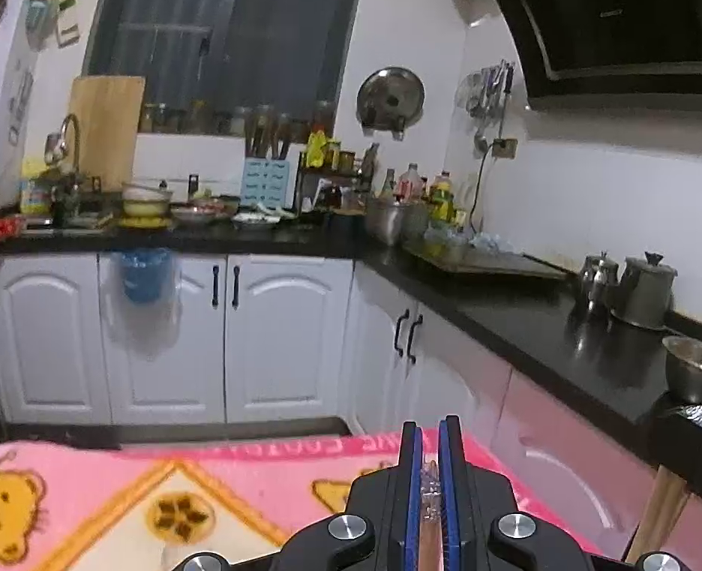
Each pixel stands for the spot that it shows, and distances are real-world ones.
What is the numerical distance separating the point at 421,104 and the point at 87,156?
142.2cm

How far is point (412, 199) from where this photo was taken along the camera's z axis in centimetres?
167.8

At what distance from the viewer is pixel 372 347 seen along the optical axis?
4.461 ft

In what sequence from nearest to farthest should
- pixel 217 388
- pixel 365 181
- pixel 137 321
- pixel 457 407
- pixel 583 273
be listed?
pixel 457 407, pixel 583 273, pixel 137 321, pixel 217 388, pixel 365 181

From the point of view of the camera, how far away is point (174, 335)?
138.3cm

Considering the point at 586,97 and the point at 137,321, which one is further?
the point at 137,321

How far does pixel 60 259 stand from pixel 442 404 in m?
1.164

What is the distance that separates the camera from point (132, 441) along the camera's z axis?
139.5 cm

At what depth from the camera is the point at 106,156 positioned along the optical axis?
5.273 feet

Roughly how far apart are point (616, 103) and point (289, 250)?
3.480 ft

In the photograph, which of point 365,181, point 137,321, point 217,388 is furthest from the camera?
point 365,181

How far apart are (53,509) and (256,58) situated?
74.23 inches

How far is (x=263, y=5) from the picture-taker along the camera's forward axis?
179.2cm

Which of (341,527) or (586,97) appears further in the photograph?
(586,97)

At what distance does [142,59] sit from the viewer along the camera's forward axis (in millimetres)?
1734

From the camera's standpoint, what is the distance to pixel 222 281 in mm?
1385

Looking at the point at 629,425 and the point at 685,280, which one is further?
the point at 685,280

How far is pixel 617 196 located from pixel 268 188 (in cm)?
130.7

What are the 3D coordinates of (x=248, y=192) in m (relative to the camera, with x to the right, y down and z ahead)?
(-0.421, -0.379, 1.831)

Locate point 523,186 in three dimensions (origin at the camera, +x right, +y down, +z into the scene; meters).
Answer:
(0.608, -0.366, 1.555)

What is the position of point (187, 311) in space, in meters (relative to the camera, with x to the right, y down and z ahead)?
(-0.511, 0.072, 1.374)

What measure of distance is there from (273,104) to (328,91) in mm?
247

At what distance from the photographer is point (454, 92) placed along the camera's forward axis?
1.983 meters
